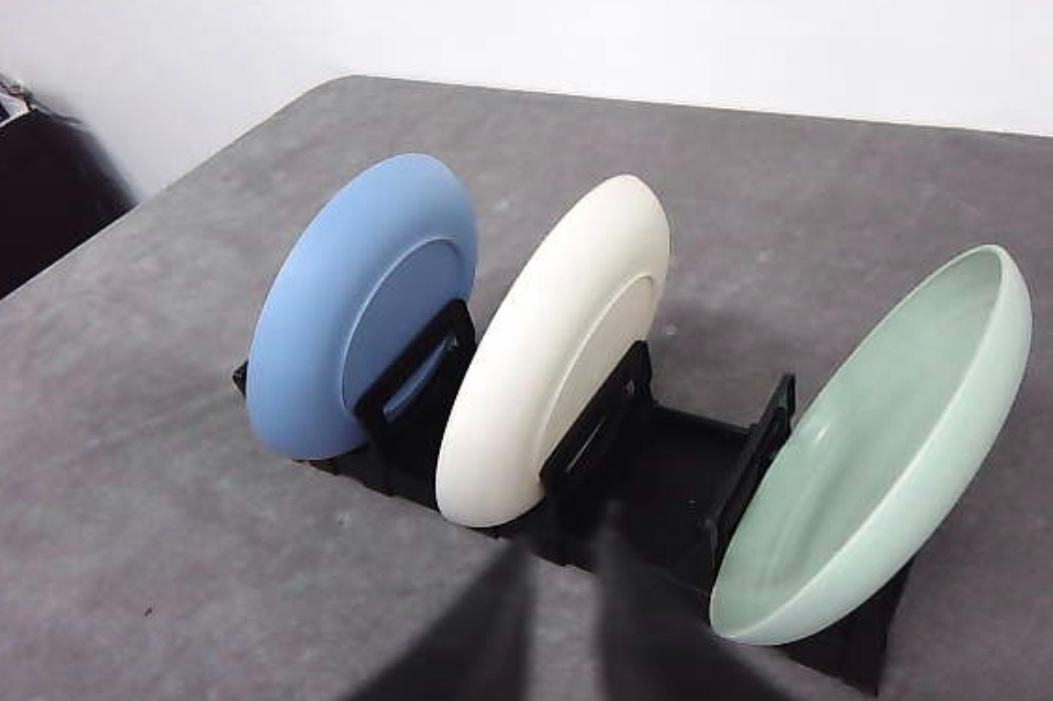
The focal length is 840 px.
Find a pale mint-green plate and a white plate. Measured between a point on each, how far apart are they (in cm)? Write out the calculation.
Pale mint-green plate: pixel (859, 453), depth ≈ 42.7 cm
White plate: pixel (580, 303), depth ≈ 37.0 cm
Offset across the image ≈ 15.9 cm
Depth offset = 42.7 - 37.0 = 5.7 cm
Distance = √(offset across the image² + depth offset²) = √(15.9² + 5.7²) = 16.9 cm
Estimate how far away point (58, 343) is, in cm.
76.4
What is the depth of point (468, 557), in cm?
48.7
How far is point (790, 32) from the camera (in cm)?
71.9
